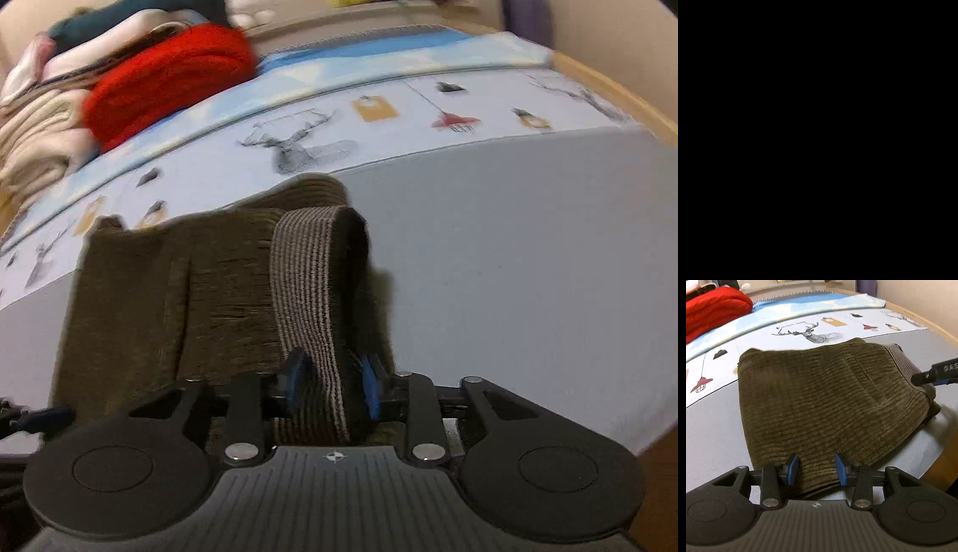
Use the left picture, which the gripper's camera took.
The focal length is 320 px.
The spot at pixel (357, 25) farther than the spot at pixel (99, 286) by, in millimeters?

about 775 millimeters

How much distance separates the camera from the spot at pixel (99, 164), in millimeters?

about 755 millimeters

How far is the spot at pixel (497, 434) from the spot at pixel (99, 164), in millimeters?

about 1137 millimeters

